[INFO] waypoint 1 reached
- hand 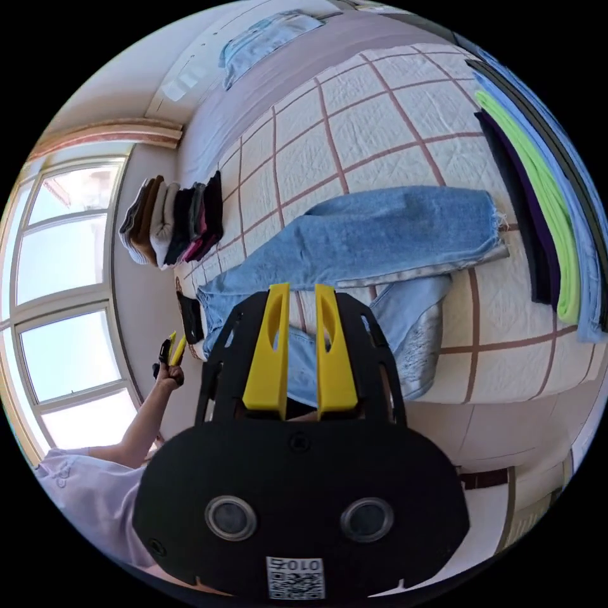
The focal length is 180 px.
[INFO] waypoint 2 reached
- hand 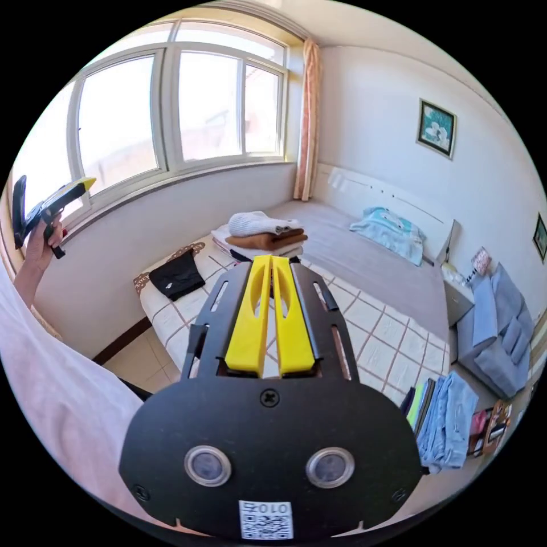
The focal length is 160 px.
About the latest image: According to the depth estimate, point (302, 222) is 1.834m from the camera.
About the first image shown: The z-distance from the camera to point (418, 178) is 0.262m.
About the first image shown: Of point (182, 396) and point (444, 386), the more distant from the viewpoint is point (182, 396).
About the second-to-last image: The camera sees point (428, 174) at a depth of 0.246m.
